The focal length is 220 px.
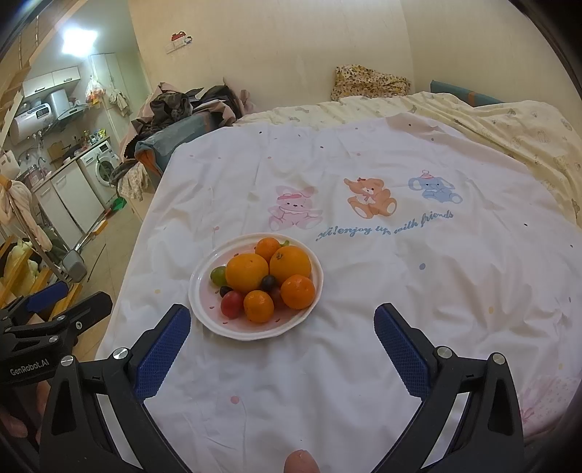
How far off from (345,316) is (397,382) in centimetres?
10.9

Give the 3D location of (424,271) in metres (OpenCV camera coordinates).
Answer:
(0.203, 0.042, 0.272)

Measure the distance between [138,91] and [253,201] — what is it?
3490mm

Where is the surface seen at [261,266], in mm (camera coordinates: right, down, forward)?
(-29, 33, 309)

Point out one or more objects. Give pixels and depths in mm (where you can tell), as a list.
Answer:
- cream blanket [527, 134]
- wide bed [509, 120]
- white sheet [327, 364]: 221 mm

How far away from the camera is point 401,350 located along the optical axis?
0.252 feet

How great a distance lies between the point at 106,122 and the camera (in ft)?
6.354

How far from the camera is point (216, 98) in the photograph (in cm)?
110.1

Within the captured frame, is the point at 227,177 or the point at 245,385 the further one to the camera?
the point at 227,177

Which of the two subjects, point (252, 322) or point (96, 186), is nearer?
point (252, 322)

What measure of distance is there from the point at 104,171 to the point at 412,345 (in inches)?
120.99

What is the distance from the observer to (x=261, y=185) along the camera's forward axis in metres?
0.533

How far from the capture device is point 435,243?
0.960ft

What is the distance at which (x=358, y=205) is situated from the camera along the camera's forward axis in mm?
414

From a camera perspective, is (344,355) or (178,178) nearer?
(344,355)

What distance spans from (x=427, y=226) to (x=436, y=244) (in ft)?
0.155

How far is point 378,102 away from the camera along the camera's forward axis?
3.146ft

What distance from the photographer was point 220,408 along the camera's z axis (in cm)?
19.8
